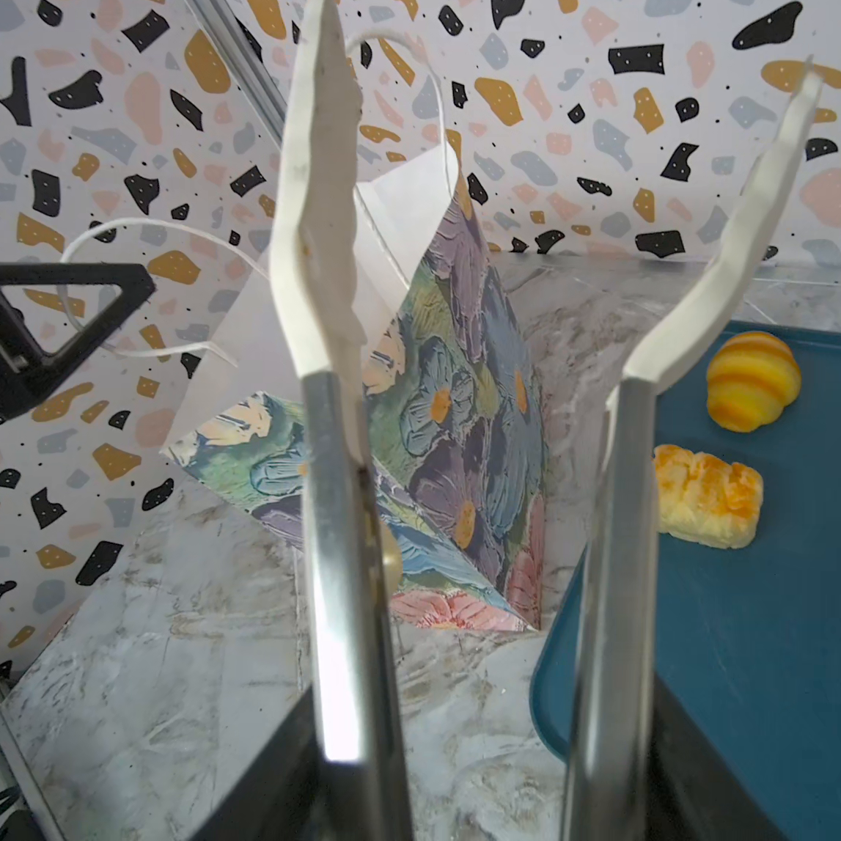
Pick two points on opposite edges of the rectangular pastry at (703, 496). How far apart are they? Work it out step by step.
Actual size ≈ 6.0 cm
Opposite edges: (693, 541), (713, 456)
Apparent size = √((713 - 693)² + (541 - 456)²) = 87 px
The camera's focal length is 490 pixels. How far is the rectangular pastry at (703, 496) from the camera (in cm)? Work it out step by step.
Depth = focal length · actual size / apparent size = 490 · 6.0 / 87 = 33.8 cm
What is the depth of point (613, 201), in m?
0.587
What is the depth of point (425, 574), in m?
0.360
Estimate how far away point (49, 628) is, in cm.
62.5
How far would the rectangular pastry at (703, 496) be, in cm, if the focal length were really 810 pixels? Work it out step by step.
Depth = focal length · actual size / apparent size = 810 · 6.0 / 87 = 55.9 cm
